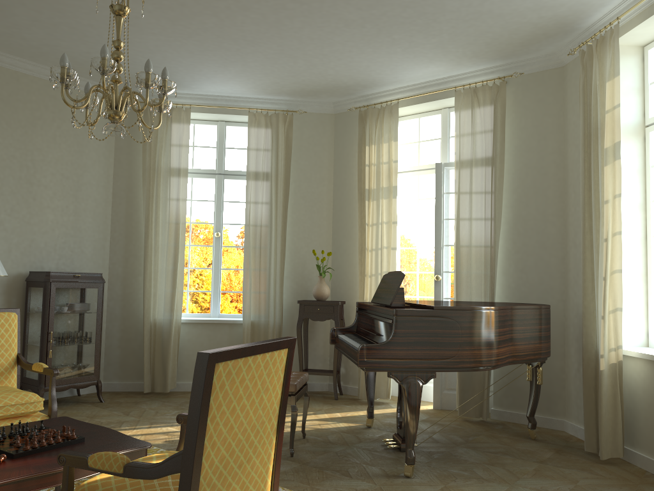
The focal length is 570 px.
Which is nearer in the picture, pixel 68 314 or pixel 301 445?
pixel 301 445

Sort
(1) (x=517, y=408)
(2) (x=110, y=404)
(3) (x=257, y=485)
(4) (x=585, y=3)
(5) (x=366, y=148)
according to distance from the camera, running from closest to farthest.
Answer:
1. (3) (x=257, y=485)
2. (4) (x=585, y=3)
3. (1) (x=517, y=408)
4. (2) (x=110, y=404)
5. (5) (x=366, y=148)

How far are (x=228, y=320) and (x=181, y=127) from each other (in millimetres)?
2391

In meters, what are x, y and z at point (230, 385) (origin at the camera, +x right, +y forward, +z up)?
(-0.34, 2.00, -0.49)

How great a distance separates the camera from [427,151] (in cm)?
675

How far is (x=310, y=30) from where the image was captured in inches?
202

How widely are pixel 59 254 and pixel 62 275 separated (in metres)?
0.61

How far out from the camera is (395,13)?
4.77 metres

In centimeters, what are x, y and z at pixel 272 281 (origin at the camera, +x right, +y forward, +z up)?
(-66, 682, -43)

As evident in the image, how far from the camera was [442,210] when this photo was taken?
246 inches

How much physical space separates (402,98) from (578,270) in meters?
2.68

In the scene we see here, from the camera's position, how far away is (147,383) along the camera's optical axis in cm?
653

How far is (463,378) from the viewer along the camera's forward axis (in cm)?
566

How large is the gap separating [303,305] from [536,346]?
287cm

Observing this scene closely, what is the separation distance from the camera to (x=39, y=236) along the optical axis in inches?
242

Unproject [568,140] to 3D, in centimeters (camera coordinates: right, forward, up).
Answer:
(230, 541, 100)

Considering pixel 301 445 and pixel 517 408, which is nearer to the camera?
pixel 301 445

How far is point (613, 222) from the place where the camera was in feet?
14.4

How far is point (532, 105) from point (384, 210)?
1894mm

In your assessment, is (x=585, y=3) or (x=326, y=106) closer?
(x=585, y=3)

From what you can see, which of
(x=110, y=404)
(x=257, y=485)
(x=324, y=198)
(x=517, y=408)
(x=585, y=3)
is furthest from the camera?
(x=324, y=198)

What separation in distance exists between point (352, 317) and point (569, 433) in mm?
2674

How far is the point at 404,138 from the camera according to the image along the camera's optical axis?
6.95 meters
